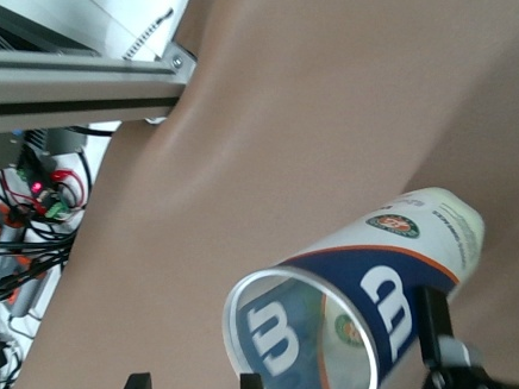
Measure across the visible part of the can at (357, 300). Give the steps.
True span ≈ 6.8 cm
Edge pixels: (295, 255), (413, 341)
Span in pixels = √((413 - 295)² + (341 - 255)²) = 146 px
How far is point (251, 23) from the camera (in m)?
0.390
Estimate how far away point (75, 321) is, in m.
0.628
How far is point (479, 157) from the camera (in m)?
0.327
